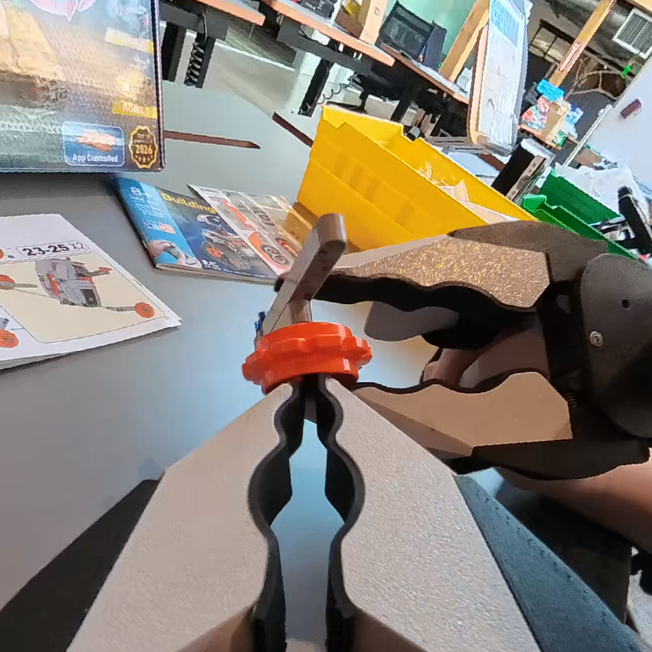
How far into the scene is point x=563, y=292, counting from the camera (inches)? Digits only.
7.9

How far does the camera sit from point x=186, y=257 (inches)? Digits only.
15.8

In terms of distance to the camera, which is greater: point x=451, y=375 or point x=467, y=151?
point x=467, y=151

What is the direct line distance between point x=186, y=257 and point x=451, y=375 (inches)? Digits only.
9.8

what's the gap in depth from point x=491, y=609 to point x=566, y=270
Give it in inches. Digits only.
5.3

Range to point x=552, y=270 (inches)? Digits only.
7.8

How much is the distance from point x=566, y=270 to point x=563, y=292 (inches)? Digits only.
0.3

